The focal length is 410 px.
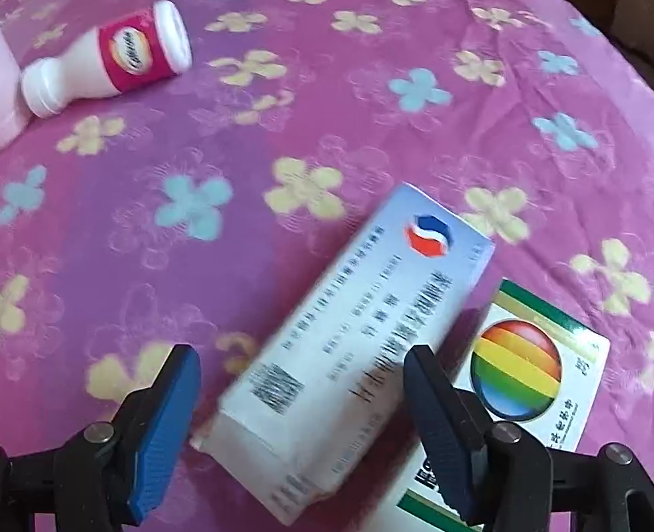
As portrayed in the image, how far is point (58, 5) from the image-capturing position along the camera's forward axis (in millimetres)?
329

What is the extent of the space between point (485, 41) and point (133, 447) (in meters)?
0.32

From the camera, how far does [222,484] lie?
124 millimetres

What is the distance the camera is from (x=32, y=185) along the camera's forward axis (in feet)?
0.62

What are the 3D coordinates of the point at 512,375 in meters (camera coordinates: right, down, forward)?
(0.059, 0.035, 0.117)

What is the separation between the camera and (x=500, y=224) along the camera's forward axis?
0.582 ft

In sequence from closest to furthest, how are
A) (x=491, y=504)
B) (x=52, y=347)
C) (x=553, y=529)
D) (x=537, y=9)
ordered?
(x=491, y=504), (x=553, y=529), (x=52, y=347), (x=537, y=9)

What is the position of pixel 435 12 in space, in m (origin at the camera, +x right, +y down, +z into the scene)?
(0.093, -0.205, 0.279)

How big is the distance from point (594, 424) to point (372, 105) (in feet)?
0.64

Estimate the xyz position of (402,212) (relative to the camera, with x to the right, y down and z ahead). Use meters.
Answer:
(0.029, -0.021, 0.156)

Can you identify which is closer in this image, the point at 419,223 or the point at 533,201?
the point at 419,223

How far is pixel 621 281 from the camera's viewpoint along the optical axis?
16.3 cm

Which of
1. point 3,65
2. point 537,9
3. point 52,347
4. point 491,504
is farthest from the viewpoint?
point 537,9

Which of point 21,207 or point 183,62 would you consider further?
point 183,62

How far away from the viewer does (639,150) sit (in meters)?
0.21

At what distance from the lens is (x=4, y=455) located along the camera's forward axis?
59mm

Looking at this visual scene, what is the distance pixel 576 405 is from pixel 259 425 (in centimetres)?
10.3

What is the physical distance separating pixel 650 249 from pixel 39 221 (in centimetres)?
33.0

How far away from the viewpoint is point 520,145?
20.3 cm

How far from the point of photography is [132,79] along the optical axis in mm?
206

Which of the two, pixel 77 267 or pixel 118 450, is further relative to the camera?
pixel 77 267

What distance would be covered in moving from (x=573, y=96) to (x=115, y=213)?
0.978ft

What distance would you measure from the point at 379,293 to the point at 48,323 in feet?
0.47
